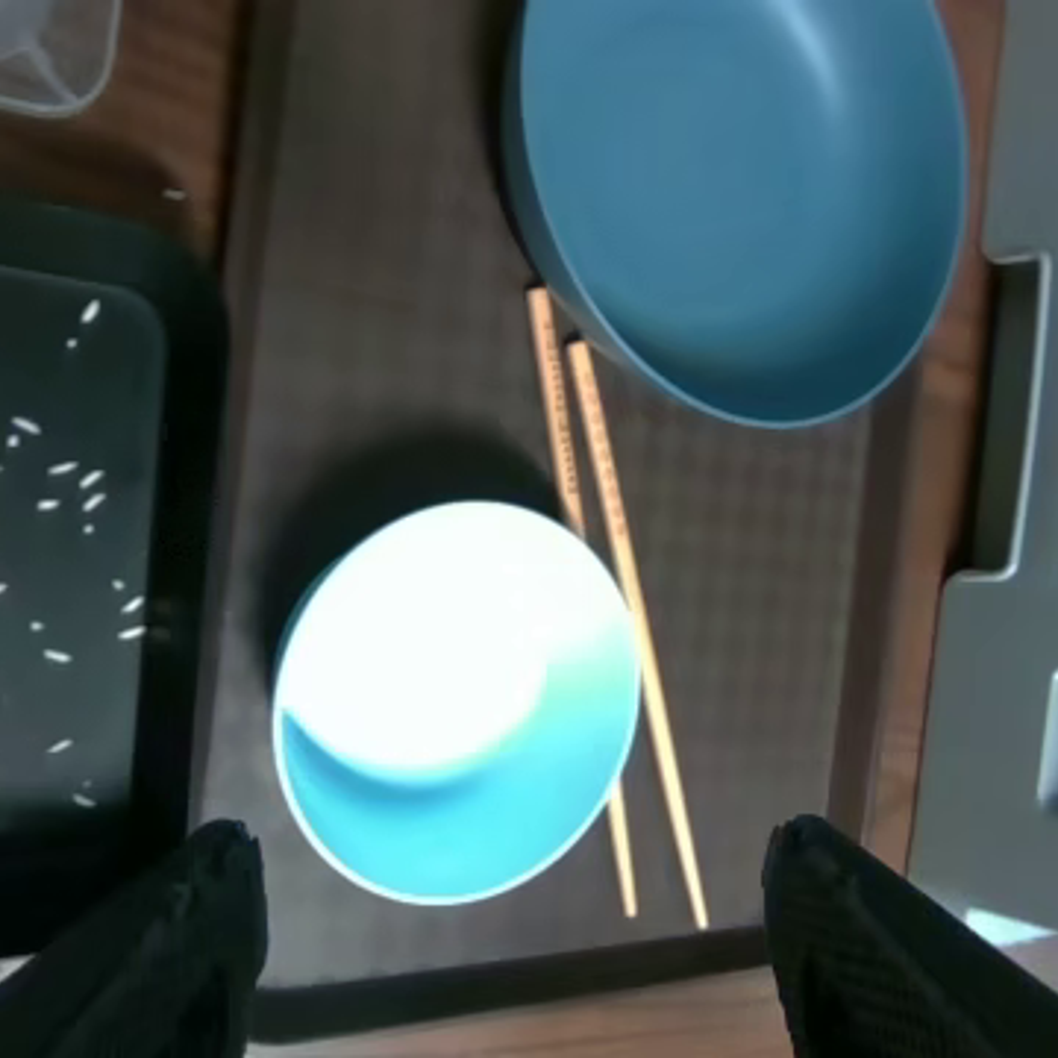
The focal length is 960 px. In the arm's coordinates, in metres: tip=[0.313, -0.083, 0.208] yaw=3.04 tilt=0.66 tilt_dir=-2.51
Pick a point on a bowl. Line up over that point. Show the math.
Bowl: at (456, 659)
Spot straight below the gripper: (140, 619)
Gap right in the picture ≈ 0.102 m
Gap up in the picture ≈ -0.019 m
Picture right, in the arm's axes = (cos(yaw), sin(yaw)) = (cos(3.04), sin(3.04)) = (-0.995, 0.101)
Picture up, in the arm's axes = (-sin(yaw), cos(yaw)) = (-0.101, -0.995)
Move = gap right × picture right + gap up × picture up = 0.102 × (-0.995, 0.101) + (-0.019) × (-0.101, -0.995) = (-0.100, 0.029) m
Goal = tip + move = (0.313, -0.083) + (-0.100, 0.029) = (0.213, -0.054) m
Distance to move = √((-0.100)² + 0.029²) = 0.104 m
Lined up before moving (within 0.02 m)? 0.104 ≥ 0.02, so no
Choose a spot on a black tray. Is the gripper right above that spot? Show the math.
Black tray: at (13, 853)
Spot straight below the gripper: (140, 619)
Gap right in the picture ≈ -0.035 m
Gap up in the picture ≈ -0.066 m
Picture right, in the arm's axes = (cos(yaw), sin(yaw)) = (cos(3.04), sin(3.04)) = (-0.995, 0.101)
Picture up, in the arm's axes = (-sin(yaw), cos(yaw)) = (-0.101, -0.995)
Move = gap right × picture right + gap up × picture up = -0.035 × (-0.995, 0.101) + (-0.066) × (-0.101, -0.995) = (0.041, 0.062) m
Goal = tip + move = (0.313, -0.083) + (0.041, 0.062) = (0.354, -0.021) m
Distance to move = √(0.041² + 0.062²) = 0.074 m
Lined up (within 0.02 m)? 0.074 ≥ 0.02, so no
